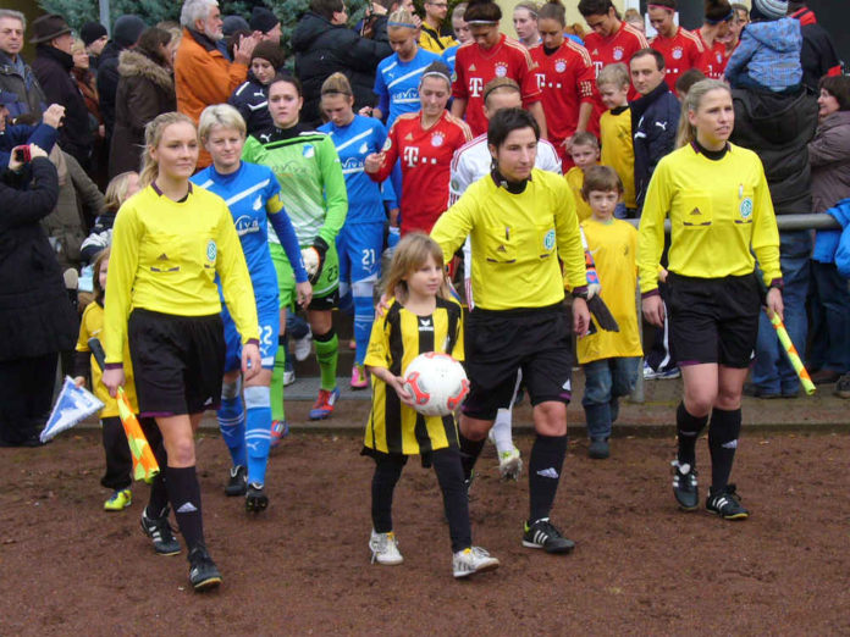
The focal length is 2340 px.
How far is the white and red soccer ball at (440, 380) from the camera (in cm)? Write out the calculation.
Endpoints: (404, 384), (469, 384)
Actual span ≈ 28.3 cm
Apparent span = 469 - 404 = 65 px
Distance = focal length · actual span / apparent span = 2340 · 28.3 / 65 = 1018.8 cm
